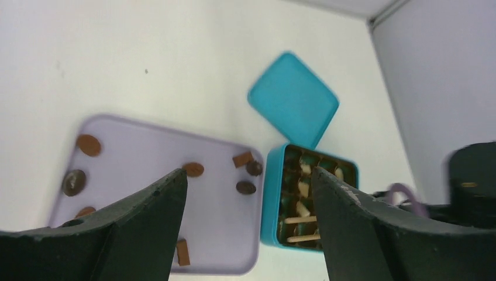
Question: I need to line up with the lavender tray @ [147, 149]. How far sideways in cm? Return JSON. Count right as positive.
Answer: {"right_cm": -17}

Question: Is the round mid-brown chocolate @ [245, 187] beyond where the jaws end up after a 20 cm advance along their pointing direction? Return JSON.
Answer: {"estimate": false}

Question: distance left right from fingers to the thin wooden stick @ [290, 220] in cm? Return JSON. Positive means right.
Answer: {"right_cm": 7}

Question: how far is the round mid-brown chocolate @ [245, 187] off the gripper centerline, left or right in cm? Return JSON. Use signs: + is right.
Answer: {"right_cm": -1}

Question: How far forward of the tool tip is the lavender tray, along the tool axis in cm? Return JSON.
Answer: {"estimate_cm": 17}

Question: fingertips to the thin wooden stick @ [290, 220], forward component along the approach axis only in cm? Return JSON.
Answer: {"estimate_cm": 9}

